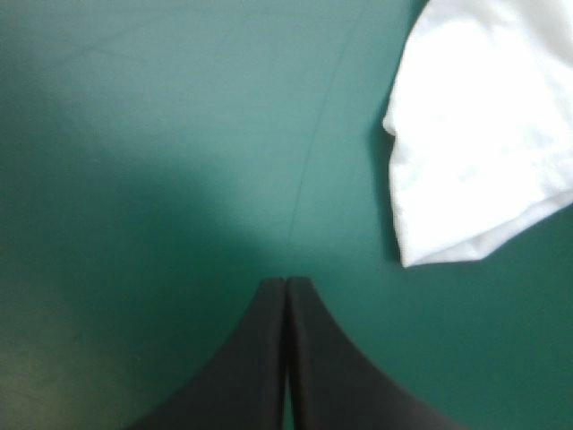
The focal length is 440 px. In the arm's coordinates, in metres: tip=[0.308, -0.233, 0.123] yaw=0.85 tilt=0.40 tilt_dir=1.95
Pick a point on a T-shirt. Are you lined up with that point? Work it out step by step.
T-shirt: at (483, 134)
Going straight down, the gripper lands at: (263, 275)
Error right in the image ≈ 0.089 m
Error up in the image ≈ 0.052 m
Image right, in the arm's axes = (cos(yaw), sin(yaw)) = (cos(0.85), sin(0.85)) = (0.660, 0.751)
Image up, in the arm's axes = (-sin(yaw), cos(yaw)) = (-0.751, 0.660)
Move = error right * image right + error up * image up = 0.089 * (0.660, 0.751) + 0.052 * (-0.751, 0.660) = (0.020, 0.101) m
Target = tip + move = (0.308, -0.233) + (0.020, 0.101) = (0.328, -0.132) m
Distance to move = sqrt(0.020^2 + 0.101^2) = 0.103 m
Lined up (within 0.02 m)? 0.103 >= 0.02, so no
